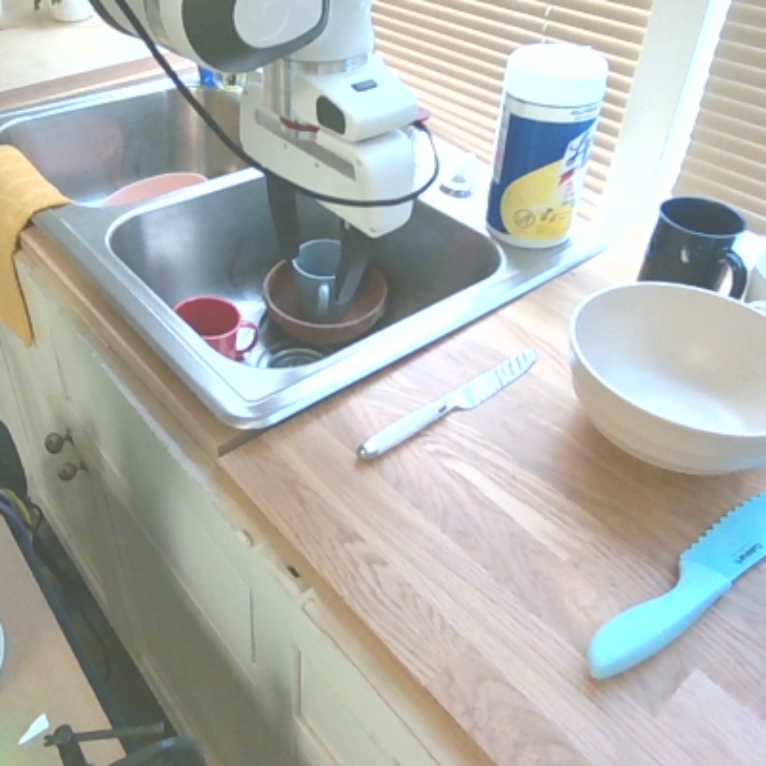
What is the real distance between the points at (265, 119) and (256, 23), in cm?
18.9
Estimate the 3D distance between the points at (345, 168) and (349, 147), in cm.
3.4
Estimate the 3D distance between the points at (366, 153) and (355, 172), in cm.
3.5
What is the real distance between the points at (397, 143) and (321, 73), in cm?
7.6
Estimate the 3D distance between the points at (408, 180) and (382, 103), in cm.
6.1
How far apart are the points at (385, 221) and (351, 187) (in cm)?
3.9
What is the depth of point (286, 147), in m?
0.640
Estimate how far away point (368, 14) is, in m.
0.546
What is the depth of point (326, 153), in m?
0.598
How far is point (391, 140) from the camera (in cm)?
55.3
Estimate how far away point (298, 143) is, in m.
0.624
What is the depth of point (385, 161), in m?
0.548
